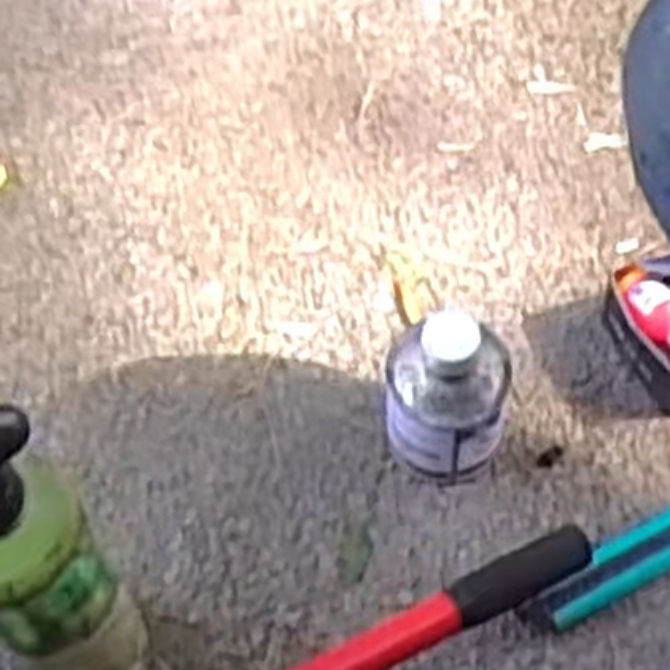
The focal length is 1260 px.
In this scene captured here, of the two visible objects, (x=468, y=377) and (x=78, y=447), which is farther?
(x=78, y=447)

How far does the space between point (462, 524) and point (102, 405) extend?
8.49 inches

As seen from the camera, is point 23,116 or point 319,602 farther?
point 23,116

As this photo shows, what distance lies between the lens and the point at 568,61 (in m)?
0.85

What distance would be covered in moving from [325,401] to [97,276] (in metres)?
0.16

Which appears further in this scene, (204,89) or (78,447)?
(204,89)

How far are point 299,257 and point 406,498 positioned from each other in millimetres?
173

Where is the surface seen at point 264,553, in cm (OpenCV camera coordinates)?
(-3.8, 11.8, 68.2)

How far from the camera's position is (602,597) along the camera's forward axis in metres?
0.65

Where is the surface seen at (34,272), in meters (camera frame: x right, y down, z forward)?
(-0.179, -0.037, 0.774)

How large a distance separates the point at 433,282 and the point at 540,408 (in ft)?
0.35

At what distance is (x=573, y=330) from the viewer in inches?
29.38

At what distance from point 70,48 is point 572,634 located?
0.50 m

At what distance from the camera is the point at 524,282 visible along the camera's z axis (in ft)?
2.51

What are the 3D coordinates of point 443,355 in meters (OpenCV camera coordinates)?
(0.053, 0.010, 0.617)

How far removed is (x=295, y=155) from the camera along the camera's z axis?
81.3 centimetres

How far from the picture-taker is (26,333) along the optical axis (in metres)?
0.76

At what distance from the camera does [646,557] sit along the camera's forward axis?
65.6cm

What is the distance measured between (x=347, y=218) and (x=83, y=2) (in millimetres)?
248

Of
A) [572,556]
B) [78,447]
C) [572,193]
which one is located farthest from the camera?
[572,193]

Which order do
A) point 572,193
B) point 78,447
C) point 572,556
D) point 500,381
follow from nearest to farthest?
point 572,556
point 500,381
point 78,447
point 572,193

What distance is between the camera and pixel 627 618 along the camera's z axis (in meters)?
0.65

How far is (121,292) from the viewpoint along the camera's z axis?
0.77 meters
